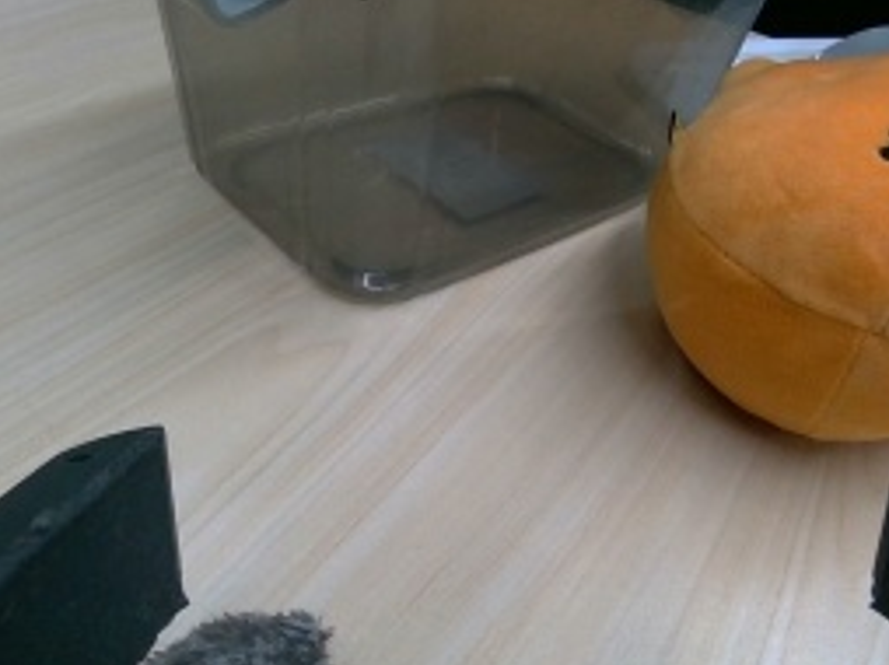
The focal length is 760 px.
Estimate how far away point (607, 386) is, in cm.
25.3
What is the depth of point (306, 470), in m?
0.211
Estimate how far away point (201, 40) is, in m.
0.250
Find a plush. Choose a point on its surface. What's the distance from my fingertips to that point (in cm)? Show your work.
Where the fingertips would meet: at (523, 456), depth ≈ 11.4 cm
Plush: at (876, 222), depth ≈ 18.2 cm
Forward = object depth − fingertip depth = 18.2 − 11.4 = 6.8 cm
Right of the fingertips ≈ 9.1 cm
Down from the fingertips ≈ -5.2 cm
Distance = √(forward² + right² + down²) = √(6.8² + 9.1² + (-5.2)²) = 12.5 cm
